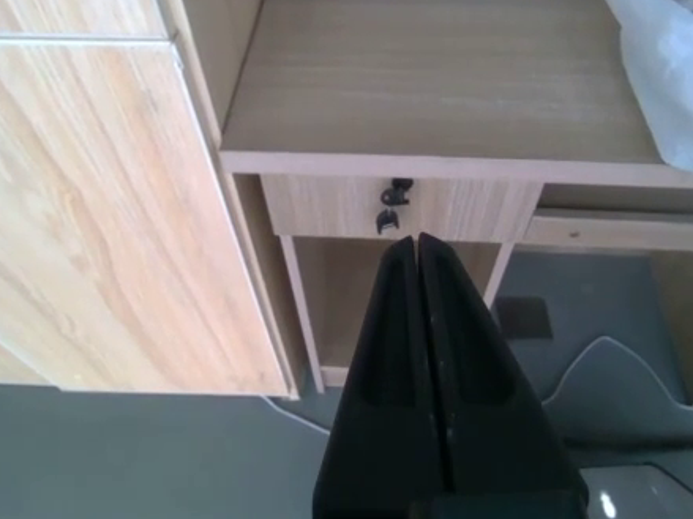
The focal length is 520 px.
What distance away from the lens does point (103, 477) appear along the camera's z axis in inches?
41.72

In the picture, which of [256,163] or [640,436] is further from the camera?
[640,436]

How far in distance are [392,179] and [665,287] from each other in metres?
0.982

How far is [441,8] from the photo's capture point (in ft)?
2.162

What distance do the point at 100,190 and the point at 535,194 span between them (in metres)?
0.466

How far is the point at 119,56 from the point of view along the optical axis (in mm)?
437

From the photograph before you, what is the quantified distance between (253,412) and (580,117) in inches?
34.98

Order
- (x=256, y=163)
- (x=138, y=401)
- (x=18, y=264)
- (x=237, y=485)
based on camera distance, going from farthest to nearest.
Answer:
(x=138, y=401)
(x=237, y=485)
(x=18, y=264)
(x=256, y=163)

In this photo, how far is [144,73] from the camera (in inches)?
17.69

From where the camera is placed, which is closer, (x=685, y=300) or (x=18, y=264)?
(x=18, y=264)

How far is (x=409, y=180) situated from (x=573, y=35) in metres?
0.289

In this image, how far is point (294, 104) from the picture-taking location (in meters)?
0.551

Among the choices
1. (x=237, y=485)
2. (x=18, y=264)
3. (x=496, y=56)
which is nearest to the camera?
(x=496, y=56)

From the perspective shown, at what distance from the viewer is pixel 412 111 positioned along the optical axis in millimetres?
543

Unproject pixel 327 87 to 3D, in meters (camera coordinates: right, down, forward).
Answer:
(-0.020, -0.183, 0.566)

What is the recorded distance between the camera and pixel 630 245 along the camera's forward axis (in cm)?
61.6

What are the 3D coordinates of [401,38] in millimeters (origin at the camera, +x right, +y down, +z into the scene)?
(65, -259, 620)

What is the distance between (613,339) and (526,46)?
32.29 inches

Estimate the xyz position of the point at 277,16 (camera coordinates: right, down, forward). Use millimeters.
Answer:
(-84, -294, 646)

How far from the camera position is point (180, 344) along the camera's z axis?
0.861 meters

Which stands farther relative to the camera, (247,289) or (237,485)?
(237,485)

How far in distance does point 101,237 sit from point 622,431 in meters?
1.034

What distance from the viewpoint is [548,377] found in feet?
3.700
